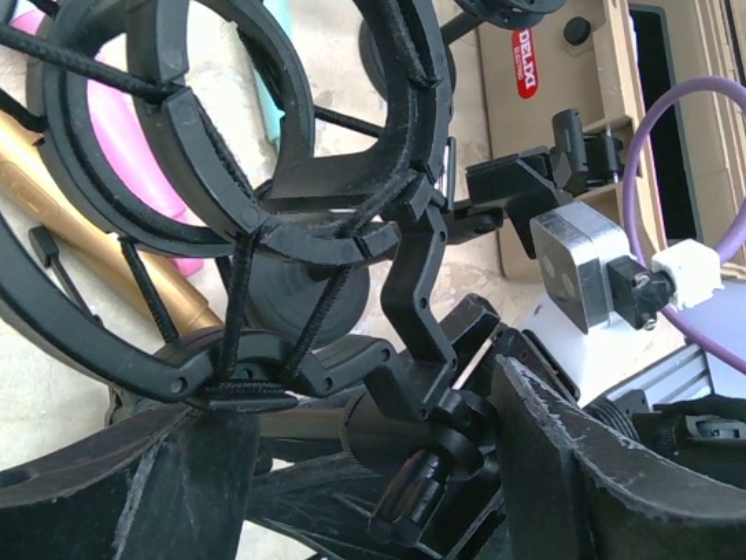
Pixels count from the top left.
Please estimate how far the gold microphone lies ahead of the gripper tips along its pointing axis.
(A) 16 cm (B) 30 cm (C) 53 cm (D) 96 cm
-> A
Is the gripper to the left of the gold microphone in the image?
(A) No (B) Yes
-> A
